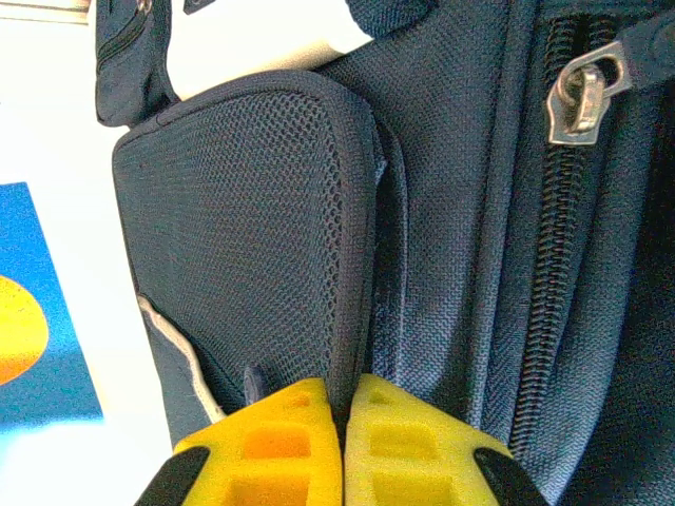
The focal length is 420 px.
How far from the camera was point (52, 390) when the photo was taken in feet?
1.974

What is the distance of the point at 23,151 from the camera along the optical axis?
58.9 centimetres

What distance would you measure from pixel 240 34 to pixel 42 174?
62.7 cm

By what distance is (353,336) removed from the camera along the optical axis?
0.085 metres

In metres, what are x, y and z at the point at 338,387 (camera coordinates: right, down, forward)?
(0.001, 0.027, 0.082)

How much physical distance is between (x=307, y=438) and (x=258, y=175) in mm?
77

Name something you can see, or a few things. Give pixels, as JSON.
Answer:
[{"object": "navy mesh side pocket", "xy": [244, 242]}, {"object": "silver metal zip slider", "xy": [579, 97]}]

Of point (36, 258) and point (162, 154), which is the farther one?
point (36, 258)

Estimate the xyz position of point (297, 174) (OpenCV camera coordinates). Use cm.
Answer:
(-0.9, -2.0, 10.5)

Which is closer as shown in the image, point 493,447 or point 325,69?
point 493,447

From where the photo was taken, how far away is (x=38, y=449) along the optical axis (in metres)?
0.590

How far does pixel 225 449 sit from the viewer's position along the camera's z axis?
0.207 ft

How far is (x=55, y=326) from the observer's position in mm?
607

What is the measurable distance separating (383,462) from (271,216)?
0.077 metres

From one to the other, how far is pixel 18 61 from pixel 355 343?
2.422 ft

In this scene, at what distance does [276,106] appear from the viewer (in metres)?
0.107

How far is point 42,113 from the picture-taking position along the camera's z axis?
1.981 ft

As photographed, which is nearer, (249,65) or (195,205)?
(249,65)
